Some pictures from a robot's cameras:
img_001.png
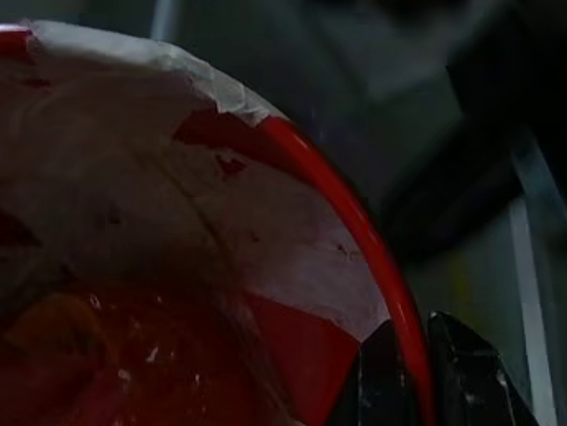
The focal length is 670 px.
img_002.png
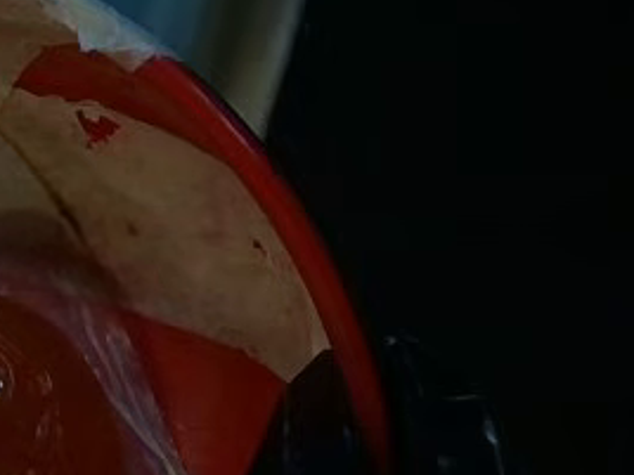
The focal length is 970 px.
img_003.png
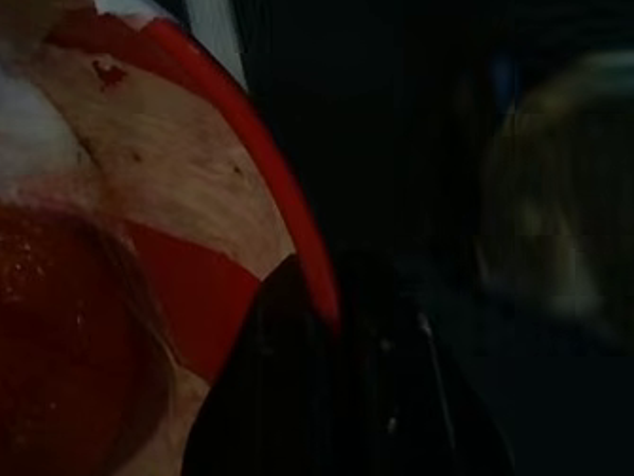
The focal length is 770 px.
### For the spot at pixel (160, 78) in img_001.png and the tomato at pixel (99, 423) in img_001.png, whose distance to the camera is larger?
The tomato at pixel (99, 423) in img_001.png.

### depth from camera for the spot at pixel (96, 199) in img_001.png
Around 14.7cm.

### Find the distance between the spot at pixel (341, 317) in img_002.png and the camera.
Around 8.9cm.

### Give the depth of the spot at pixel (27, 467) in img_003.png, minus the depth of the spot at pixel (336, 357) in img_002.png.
5.2cm.

